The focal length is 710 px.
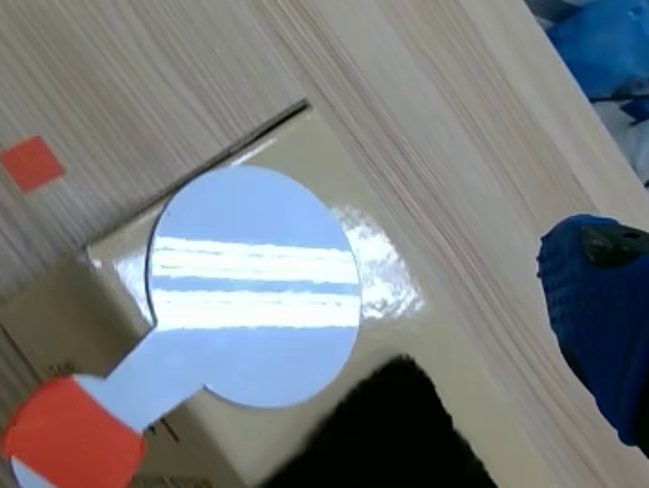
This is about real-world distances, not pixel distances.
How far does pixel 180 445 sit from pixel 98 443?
37 mm

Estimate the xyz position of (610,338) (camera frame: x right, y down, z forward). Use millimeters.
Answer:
(39, 13, 99)

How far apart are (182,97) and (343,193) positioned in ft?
0.432

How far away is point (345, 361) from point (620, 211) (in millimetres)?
379

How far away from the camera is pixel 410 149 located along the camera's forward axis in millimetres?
407

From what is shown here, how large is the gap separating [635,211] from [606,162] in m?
0.044

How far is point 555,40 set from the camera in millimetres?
1823

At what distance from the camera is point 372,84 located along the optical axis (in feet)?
1.321

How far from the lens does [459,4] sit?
1.553ft

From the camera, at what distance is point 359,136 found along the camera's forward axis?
15.21 inches

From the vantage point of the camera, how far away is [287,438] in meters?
0.196

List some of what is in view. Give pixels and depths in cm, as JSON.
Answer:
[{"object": "white disc paddle", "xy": [254, 283], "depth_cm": 20.2}]

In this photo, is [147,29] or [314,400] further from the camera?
[147,29]

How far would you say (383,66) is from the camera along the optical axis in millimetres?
412

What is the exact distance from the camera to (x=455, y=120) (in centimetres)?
43.7

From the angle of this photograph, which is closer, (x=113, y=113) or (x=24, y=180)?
(x=24, y=180)

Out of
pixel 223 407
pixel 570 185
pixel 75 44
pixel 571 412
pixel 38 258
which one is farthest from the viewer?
pixel 570 185

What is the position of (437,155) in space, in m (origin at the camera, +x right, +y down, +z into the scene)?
(0.067, -0.053, 0.420)
